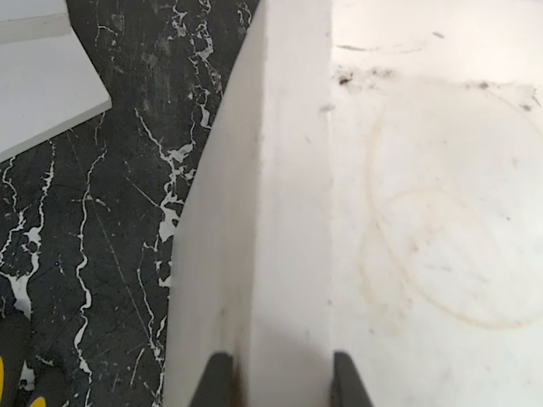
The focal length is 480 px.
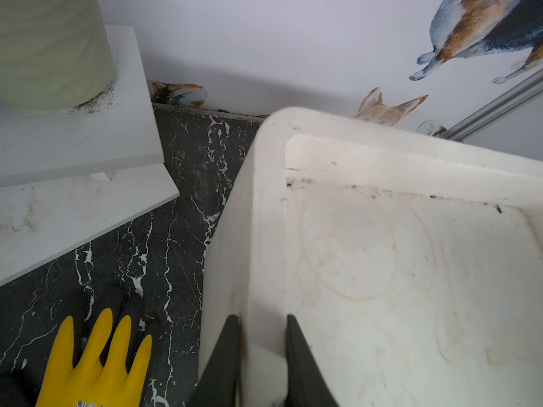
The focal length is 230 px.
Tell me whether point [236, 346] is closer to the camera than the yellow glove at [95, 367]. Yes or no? Yes
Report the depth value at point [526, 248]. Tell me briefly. It's roughly 18.0cm from the lens.
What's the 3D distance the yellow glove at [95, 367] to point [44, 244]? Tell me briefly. About 14.5cm apart.
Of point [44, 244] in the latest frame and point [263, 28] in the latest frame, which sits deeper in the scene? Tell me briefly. That's point [263, 28] in the latest frame.
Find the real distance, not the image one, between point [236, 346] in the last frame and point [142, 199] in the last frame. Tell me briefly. About 30.1cm apart.
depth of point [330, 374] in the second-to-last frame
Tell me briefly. Roughly 7.9cm from the viewpoint.
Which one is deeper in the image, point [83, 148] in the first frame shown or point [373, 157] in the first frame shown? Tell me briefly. Point [83, 148] in the first frame shown is the more distant one.
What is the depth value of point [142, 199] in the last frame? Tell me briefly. The depth is 31.3cm.
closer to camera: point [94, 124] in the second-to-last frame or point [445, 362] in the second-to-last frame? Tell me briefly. Point [445, 362] in the second-to-last frame is closest.
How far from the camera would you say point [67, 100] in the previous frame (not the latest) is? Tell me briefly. About 33.4cm.
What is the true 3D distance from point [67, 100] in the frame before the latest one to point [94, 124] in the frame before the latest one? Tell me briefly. Straight line: 2.5cm.
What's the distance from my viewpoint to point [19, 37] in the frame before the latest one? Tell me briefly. About 20.0cm.
